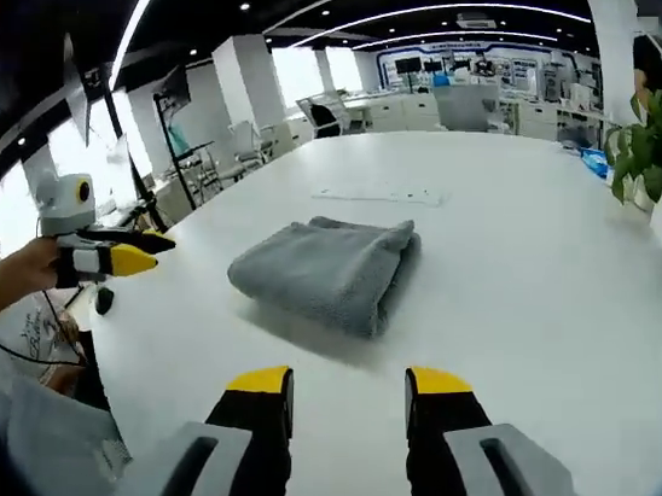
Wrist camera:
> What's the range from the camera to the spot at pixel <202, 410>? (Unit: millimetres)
203 millimetres
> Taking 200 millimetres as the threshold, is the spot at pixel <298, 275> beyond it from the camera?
yep
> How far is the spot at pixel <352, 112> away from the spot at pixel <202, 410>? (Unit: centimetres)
325.9 centimetres
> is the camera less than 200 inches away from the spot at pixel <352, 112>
yep
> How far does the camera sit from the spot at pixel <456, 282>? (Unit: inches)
10.3 inches
